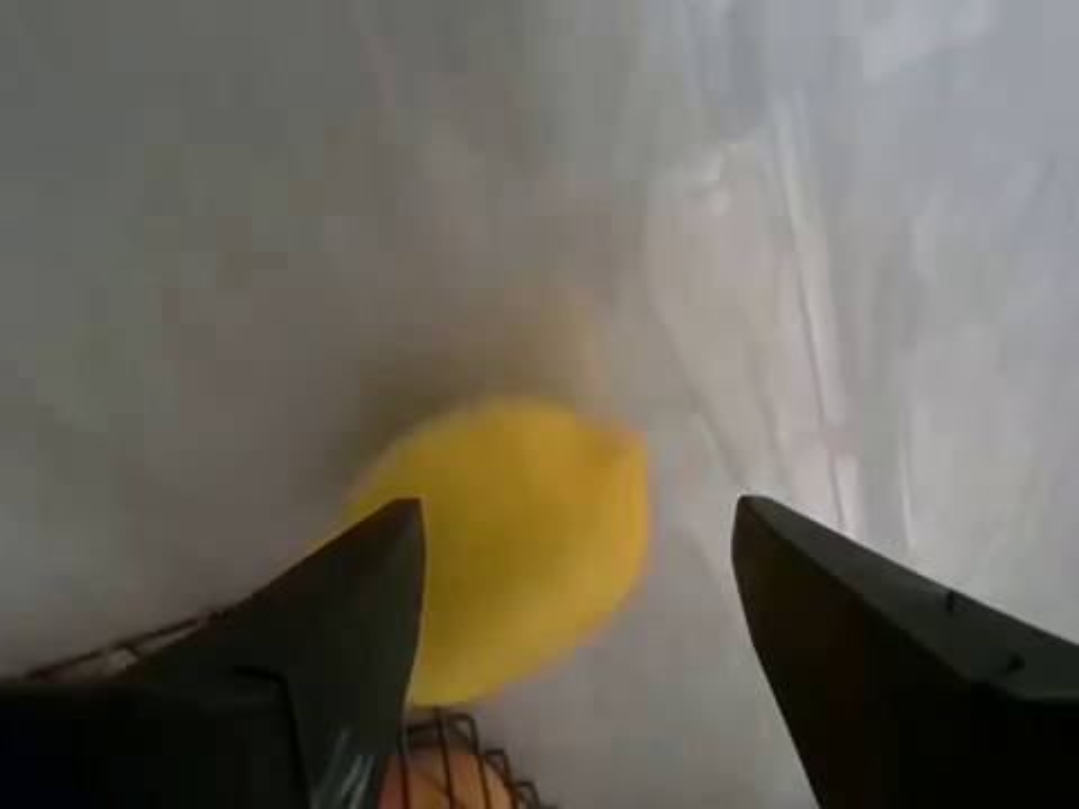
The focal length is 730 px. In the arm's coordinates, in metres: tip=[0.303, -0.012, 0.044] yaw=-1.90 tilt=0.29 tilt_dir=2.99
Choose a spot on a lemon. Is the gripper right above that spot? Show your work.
Lemon: at (509, 542)
Spot straight below the gripper: (554, 409)
Offset right in the image ≈ -0.010 m
Offset up in the image ≈ -0.015 m
Image right, in the arm's axes = (cos(yaw), sin(yaw)) = (cos(-1.90), sin(-1.90)) = (-0.323, -0.946)
Image up, in the arm's axes = (-sin(yaw), cos(yaw)) = (0.946, -0.323)
Move = offset right * image right + offset up * image up = -0.010 * (-0.323, -0.946) + (-0.015) * (0.946, -0.323) = (-0.011, 0.014) m
Goal = tip + move = (0.303, -0.012) + (-0.011, 0.014) = (0.292, 0.002) m
Length of the move = sqrt((-0.011)^2 + 0.014^2) = 0.018 m
Lined up (within 0.02 m)? 0.018 < 0.02, so yes
